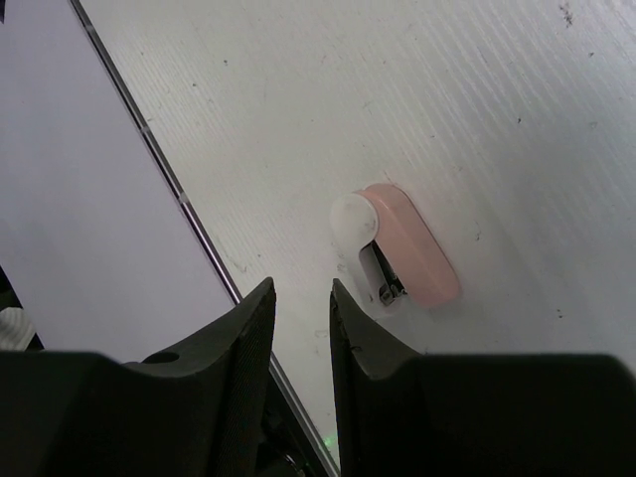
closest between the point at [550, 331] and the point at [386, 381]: point at [386, 381]
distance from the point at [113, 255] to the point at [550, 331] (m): 0.398
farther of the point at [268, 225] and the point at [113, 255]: point at [113, 255]
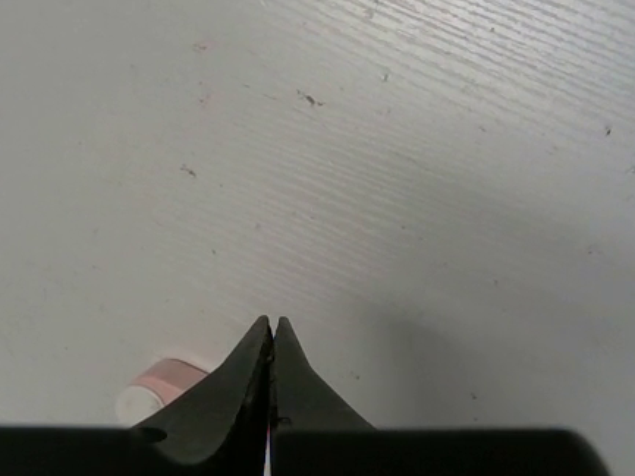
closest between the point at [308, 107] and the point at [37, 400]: point at [308, 107]
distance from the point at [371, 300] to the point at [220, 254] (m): 0.070
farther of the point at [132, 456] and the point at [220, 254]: point at [220, 254]
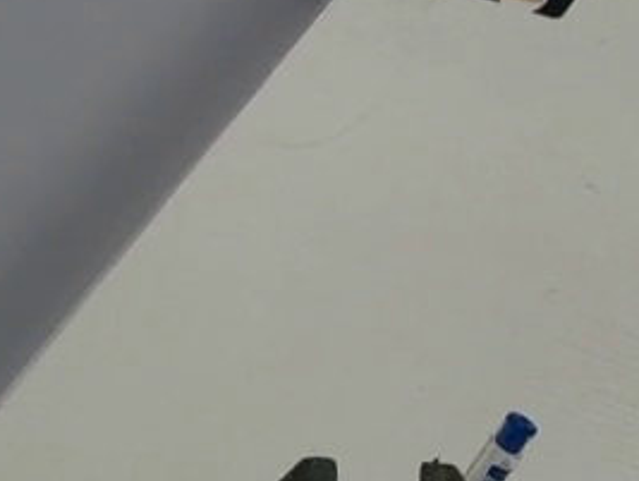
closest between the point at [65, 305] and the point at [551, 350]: point at [551, 350]
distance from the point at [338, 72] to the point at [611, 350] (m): 0.201
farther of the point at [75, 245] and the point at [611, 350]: point at [75, 245]
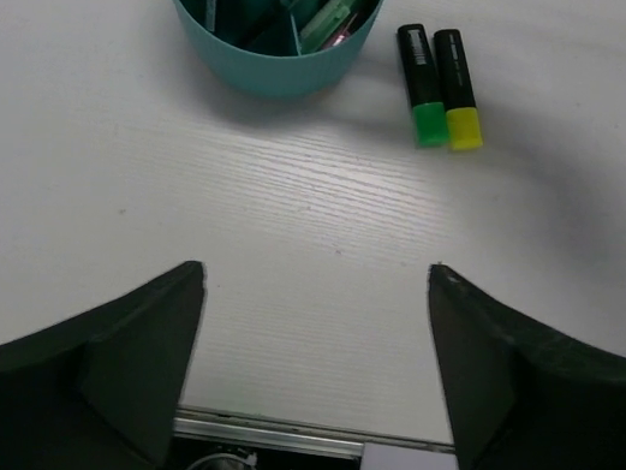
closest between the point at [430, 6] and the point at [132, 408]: point at [132, 408]
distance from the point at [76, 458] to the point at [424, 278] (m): 0.329
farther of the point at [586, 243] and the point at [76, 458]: point at [586, 243]
